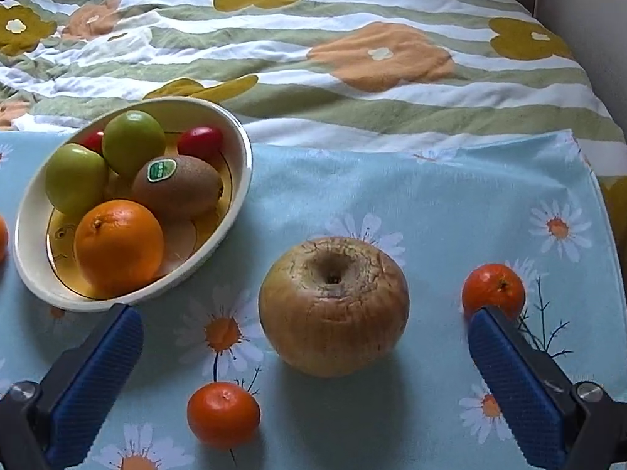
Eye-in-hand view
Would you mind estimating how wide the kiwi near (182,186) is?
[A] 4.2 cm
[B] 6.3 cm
A
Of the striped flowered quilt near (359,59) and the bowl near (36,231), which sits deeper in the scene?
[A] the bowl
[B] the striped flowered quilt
B
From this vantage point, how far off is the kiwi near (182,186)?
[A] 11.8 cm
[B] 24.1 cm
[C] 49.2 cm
B
